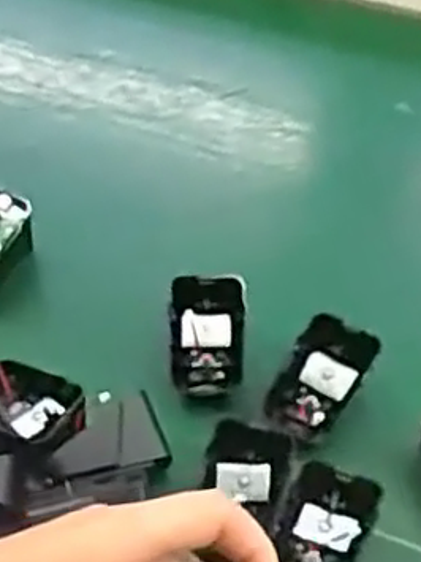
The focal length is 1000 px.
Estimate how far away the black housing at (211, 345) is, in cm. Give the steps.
Edge pixels: (206, 276), (206, 400)
Real span ≈ 7.1 cm
Span in pixels = 400 - 276 = 124 px
Distance = focal length × real span / span in pixels = 1000 × 7.1 / 124 = 57.3 cm
